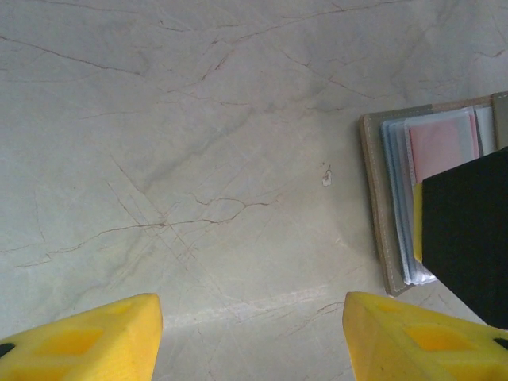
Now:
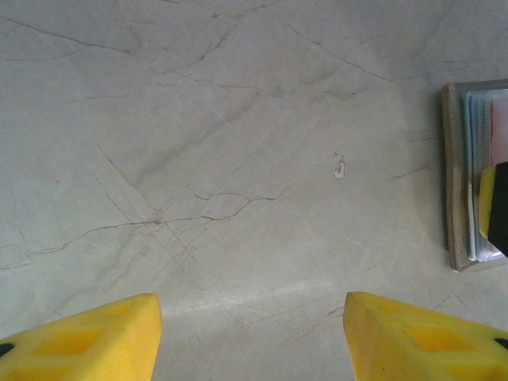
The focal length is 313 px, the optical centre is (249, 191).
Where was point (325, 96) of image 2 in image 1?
[313, 112]
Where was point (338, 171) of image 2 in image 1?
[326, 179]
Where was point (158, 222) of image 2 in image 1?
[163, 225]
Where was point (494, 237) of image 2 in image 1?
moved
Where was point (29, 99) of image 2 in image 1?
[51, 115]
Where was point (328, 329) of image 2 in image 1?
[318, 325]
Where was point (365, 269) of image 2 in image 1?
[352, 269]
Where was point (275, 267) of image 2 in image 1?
[269, 266]
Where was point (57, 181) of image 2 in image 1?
[74, 187]
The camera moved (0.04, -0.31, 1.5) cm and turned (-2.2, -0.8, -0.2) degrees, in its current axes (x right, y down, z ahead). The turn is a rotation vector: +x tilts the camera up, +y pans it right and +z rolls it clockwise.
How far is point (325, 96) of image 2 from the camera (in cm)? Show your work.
Same point in image 1: (313, 112)
Lens distortion: small
With the camera's turn undone = (313, 112) rotated by (2.2, 0.8, 0.2) degrees = (319, 99)
Disparity in x = 319 - 325 = -6 px, too small to triangulate
Depth ≈ 14.8 cm
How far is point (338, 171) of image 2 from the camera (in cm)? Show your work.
Same point in image 1: (326, 179)
Lens distortion: small
With the camera's turn undone = (326, 179) rotated by (2.2, 0.8, 0.2) degrees = (331, 167)
Disparity in x = 331 - 338 = -7 px, too small to triangulate
Depth ≈ 15.3 cm
